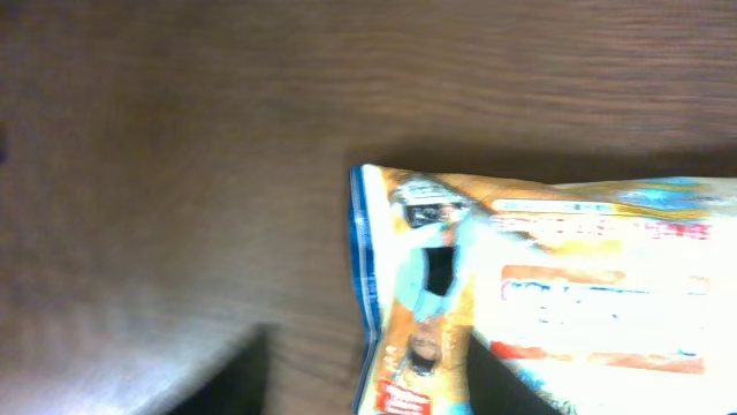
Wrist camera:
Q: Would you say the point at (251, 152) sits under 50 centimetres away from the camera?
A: Yes
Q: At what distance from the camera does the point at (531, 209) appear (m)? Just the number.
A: 0.160
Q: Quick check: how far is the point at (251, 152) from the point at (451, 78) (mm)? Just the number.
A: 129
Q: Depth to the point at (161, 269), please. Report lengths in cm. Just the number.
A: 25.3
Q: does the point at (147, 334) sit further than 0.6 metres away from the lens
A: No
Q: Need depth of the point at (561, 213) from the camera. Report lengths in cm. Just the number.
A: 15.7
